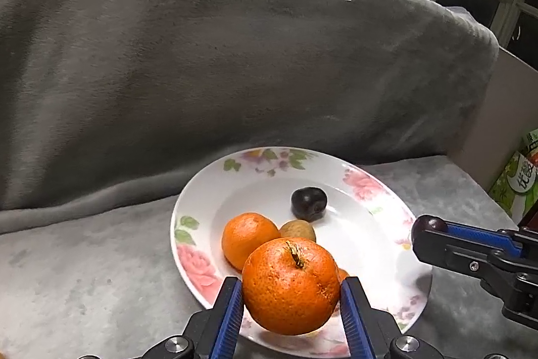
> What's the grasp width for the mandarin at column 291, row 285?
About 3.7 cm
> Distance of the white flowered plate from the lens?
About 24.2 cm
> Quick one: depth of the mandarin at column 291, row 285?
About 10.8 cm
